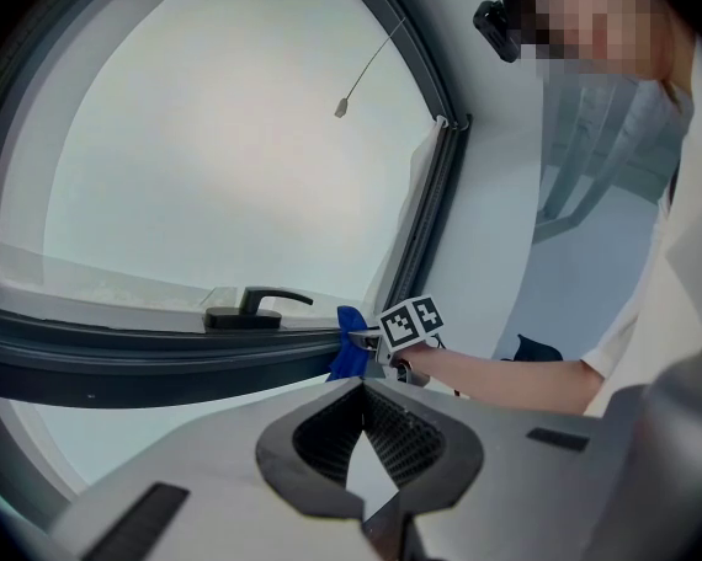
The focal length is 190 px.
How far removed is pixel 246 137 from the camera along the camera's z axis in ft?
0.653

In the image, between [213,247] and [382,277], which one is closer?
[213,247]

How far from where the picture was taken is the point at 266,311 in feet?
0.949

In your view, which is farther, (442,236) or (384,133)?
(442,236)

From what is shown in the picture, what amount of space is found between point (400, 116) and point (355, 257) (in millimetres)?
390

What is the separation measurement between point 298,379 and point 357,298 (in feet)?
0.819

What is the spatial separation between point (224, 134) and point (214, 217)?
4.32 inches

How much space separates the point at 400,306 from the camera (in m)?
0.273

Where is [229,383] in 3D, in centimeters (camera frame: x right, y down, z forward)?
(-17.2, 14.3, 21.7)

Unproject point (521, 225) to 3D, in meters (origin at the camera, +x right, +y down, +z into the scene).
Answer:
(0.460, -0.153, 0.382)

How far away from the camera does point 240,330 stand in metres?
0.243

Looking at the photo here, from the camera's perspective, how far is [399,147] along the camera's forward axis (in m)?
0.412

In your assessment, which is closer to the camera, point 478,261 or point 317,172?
point 317,172

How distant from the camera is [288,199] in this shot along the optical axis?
0.911 ft

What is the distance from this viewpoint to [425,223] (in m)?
0.505

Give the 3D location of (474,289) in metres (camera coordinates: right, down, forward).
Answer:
(0.334, 0.024, 0.443)

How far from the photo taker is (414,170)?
0.481 meters

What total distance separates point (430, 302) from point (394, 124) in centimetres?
43.2

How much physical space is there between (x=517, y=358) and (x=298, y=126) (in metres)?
1.139

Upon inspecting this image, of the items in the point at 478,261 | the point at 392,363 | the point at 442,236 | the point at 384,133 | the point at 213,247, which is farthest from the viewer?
the point at 442,236

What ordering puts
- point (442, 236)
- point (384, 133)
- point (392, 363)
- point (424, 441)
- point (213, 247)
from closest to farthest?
point (424, 441) → point (213, 247) → point (392, 363) → point (384, 133) → point (442, 236)

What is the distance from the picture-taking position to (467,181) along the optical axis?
49.2 centimetres

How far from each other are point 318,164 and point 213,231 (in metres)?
0.199
